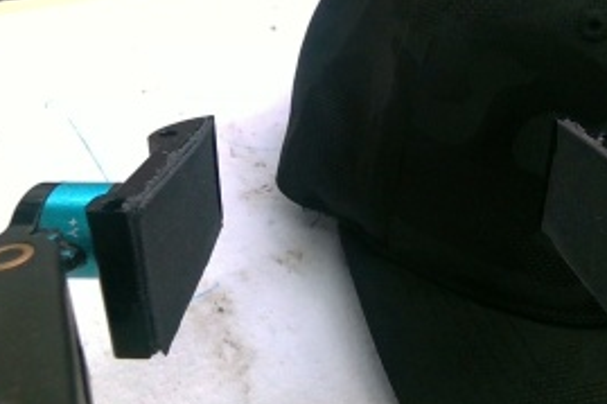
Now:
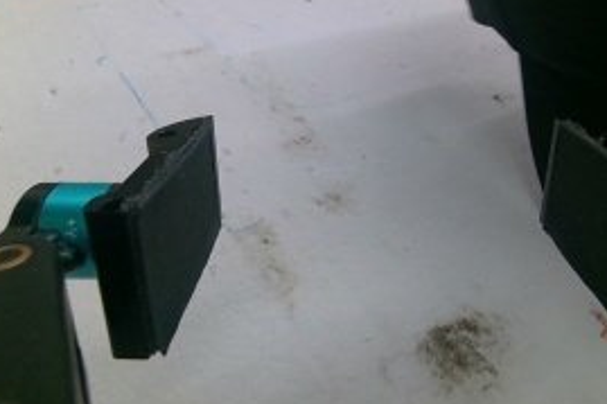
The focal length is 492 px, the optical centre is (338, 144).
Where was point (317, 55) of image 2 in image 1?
[281, 90]
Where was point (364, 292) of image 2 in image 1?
[327, 366]
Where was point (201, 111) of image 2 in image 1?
hidden
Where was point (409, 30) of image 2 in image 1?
hidden
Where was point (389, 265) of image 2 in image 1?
[355, 331]
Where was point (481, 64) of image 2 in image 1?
hidden
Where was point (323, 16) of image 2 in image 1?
[289, 46]
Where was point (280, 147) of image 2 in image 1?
[240, 198]
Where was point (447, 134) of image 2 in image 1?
hidden
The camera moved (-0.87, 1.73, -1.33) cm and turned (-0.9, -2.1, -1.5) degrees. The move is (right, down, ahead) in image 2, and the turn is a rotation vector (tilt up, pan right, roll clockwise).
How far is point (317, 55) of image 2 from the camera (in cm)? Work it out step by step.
Match in image 1: (281, 90)
Lens distortion: small
Without the rotation = (281, 90) rotated by (0.9, 2.1, 1.5) degrees = (301, 81)
Parallax in y = 81 - 55 = 26 px
Pixels from centre = 81 - 144 = -63 px
Depth = (focal length * move down - pixels from centre * move ahead) / parallax = (492 * 1.73 - (-63) * (-1.33)) / 26 = (851.16 - 83.79) / 26 = 767.37 / 26 = 29.5 cm
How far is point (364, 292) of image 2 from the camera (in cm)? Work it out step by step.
Match in image 1: (327, 366)
Lens distortion: small
Without the rotation = (327, 366) rotated by (0.9, 2.1, 1.5) degrees = (339, 357)
Parallax in y = 357 - 292 = 65 px
Pixels from centre = 357 - 144 = 213 px
Depth = (focal length * move down - pixels from centre * move ahead) / parallax = (492 * 1.73 - 213 * (-1.33)) / 65 = (851.16 - (-283.29)) / 65 = 1134.45 / 65 = 17.5 cm
